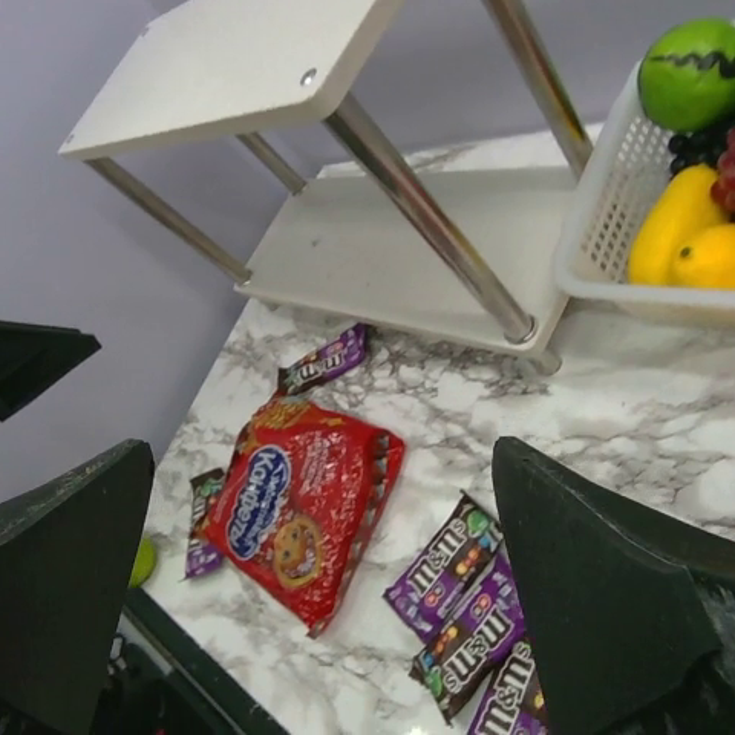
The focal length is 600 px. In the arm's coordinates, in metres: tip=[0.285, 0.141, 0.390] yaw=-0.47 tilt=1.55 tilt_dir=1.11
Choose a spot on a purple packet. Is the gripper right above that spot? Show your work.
Purple packet: pixel (423, 596)
Spot straight below the gripper: (678, 688)
Gap right in the picture ≈ -0.174 m
Gap up in the picture ≈ 0.092 m
Picture right, in the arm's axes = (cos(yaw), sin(yaw)) = (cos(-0.47), sin(-0.47)) = (0.892, -0.453)
Picture up, in the arm's axes = (-sin(yaw), cos(yaw)) = (0.453, 0.892)
Move = gap right × picture right + gap up × picture up = -0.174 × (0.892, -0.453) + 0.092 × (0.453, 0.892) = (-0.114, 0.161) m
Goal = tip + move = (0.285, 0.141) + (-0.114, 0.161) = (0.171, 0.302) m
Length of the move = √((-0.114)² + 0.161²) = 0.197 m
Lined up (within 0.02 m)? 0.197 ≥ 0.02, so no
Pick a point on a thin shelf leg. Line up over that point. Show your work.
Thin shelf leg: pixel (348, 123)
Spot straight below the gripper: (678, 688)
Gap right in the picture ≈ -0.022 m
Gap up in the picture ≈ 0.251 m
Picture right, in the arm's axes = (cos(yaw), sin(yaw)) = (cos(-0.47), sin(-0.47)) = (0.892, -0.453)
Picture up, in the arm's axes = (-sin(yaw), cos(yaw)) = (0.453, 0.892)
Move = gap right × picture right + gap up × picture up = -0.022 × (0.892, -0.453) + 0.251 × (0.453, 0.892) = (0.094, 0.234) m
Goal = tip + move = (0.285, 0.141) + (0.094, 0.234) = (0.379, 0.375) m
Length of the move = √(0.094² + 0.234²) = 0.252 m
Lined up to begin with (within 0.02 m)? 0.252 ≥ 0.02, so no
